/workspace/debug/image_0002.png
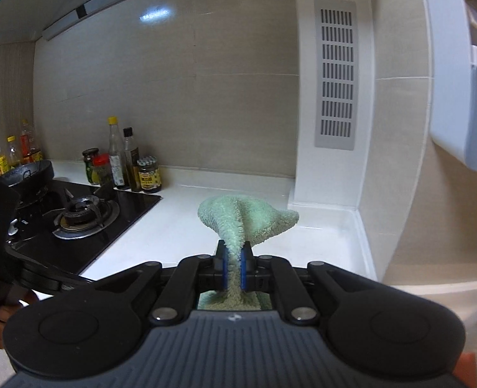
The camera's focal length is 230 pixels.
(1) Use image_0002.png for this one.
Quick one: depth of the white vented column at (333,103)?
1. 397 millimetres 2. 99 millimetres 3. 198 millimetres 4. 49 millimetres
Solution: 1
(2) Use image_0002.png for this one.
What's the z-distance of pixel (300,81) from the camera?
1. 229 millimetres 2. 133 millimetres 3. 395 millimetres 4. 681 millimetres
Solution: 3
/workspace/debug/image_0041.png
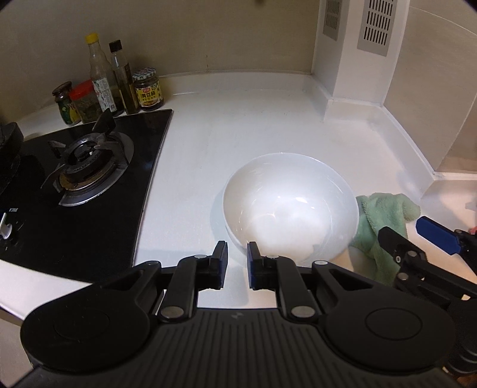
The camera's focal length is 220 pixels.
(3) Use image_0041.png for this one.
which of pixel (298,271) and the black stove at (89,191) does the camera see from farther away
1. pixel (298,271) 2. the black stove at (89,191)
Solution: 2
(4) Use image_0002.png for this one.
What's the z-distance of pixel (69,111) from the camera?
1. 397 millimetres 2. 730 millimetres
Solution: 2
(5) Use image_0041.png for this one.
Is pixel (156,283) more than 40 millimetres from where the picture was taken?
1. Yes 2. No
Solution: 1
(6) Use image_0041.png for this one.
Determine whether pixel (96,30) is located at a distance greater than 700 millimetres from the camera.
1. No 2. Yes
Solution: 1
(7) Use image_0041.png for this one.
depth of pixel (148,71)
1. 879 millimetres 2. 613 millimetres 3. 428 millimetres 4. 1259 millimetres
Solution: 3
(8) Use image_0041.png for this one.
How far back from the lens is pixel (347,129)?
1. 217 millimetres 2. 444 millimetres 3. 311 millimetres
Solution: 2
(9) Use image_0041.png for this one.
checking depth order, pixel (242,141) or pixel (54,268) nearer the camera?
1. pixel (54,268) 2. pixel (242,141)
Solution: 1
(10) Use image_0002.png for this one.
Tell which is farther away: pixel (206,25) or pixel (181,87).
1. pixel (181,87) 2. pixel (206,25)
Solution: 1
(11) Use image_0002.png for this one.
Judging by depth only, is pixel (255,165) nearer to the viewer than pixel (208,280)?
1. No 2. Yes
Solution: 1
